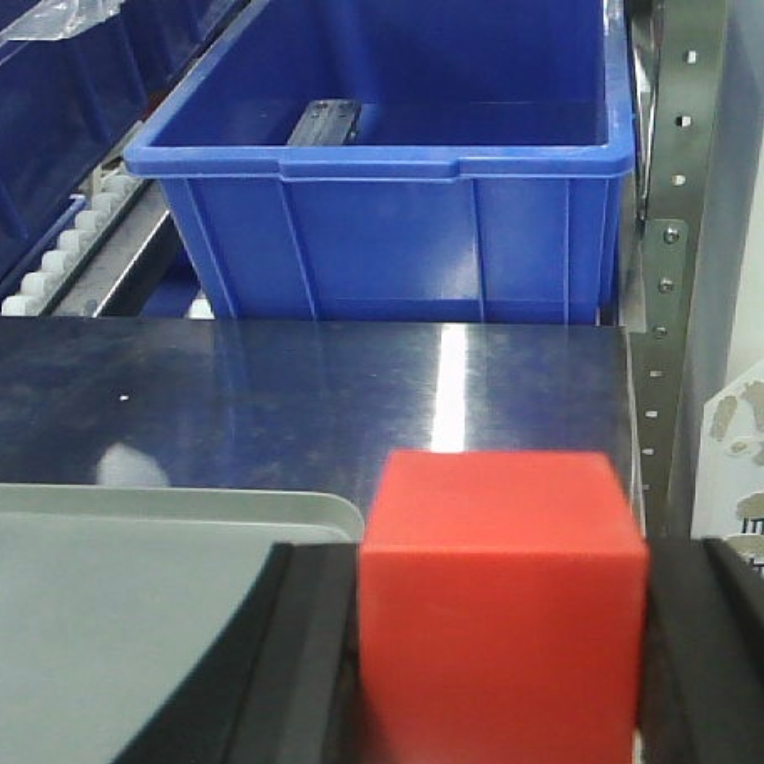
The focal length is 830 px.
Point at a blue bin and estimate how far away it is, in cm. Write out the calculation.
Location: (468, 208)
Opposite edges: (127, 161), (632, 161)
Apparent span = 632 - 127 = 505 px
Actual span ≈ 34.1 cm
Depth = focal length × actual span / apparent span = 830 × 34.1 / 505 = 56.0 cm
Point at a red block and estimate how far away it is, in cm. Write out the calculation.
Location: (505, 560)
Opposite edges: (360, 618), (641, 623)
Apparent span = √((641 - 360)² + (623 - 618)²) = 281 px
Actual span ≈ 3.3 cm
Depth = focal length × actual span / apparent span = 830 × 3.3 / 281 = 9.7 cm
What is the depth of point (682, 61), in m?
0.645
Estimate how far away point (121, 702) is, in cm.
36.9
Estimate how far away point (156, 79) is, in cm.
102.0
